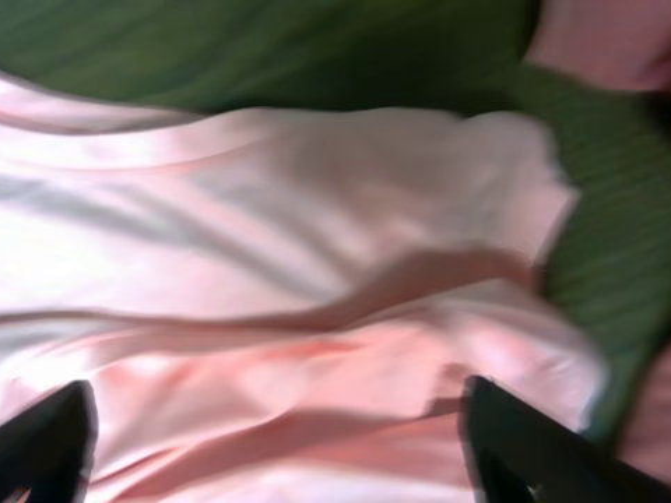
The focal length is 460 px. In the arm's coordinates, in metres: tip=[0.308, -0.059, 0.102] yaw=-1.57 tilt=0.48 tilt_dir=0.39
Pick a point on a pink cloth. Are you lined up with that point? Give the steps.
Pink cloth: pixel (631, 44)
Where the gripper would land: (322, 331)
Error right in the picture: about 0.120 m
Error up in the picture: about 0.118 m
Picture right, in the arm's axes = (cos(yaw), sin(yaw)) = (cos(-1.57), sin(-1.57)) = (0.001, -1.000)
Picture up, in the arm's axes = (-sin(yaw), cos(yaw)) = (1.000, 0.001)
Move = error right * picture right + error up * picture up = 0.120 * (0.001, -1.000) + 0.118 * (1.000, 0.001) = (0.118, -0.120) m
New position = tip + move = (0.308, -0.059) + (0.118, -0.120) = (0.426, -0.179) m
Length of the move = sqrt(0.118^2 + (-0.120)^2) = 0.168 m
Lined up (within 0.02 m)? 0.168 >= 0.02, so no
